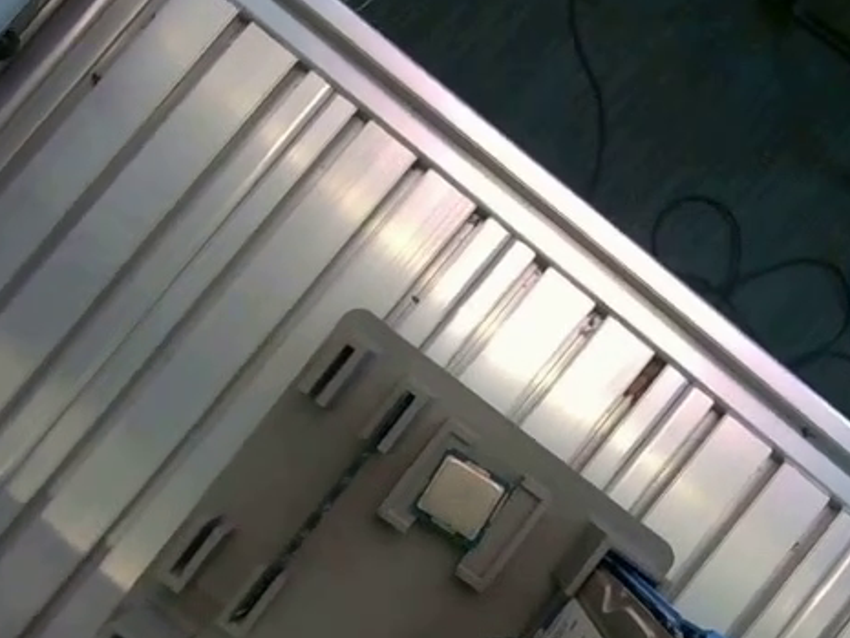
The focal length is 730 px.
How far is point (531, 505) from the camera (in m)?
0.355
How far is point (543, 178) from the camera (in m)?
0.376
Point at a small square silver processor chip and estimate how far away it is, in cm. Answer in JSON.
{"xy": [463, 494], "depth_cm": 35.0}
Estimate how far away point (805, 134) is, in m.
1.243
